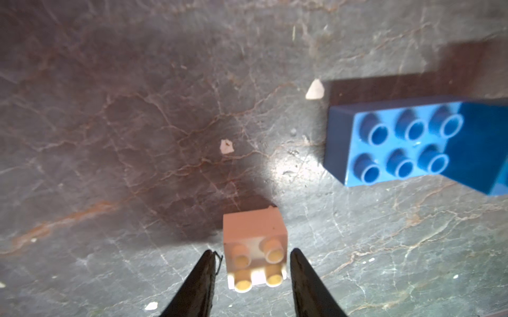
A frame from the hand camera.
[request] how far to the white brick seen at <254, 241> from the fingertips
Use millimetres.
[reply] 16 mm.
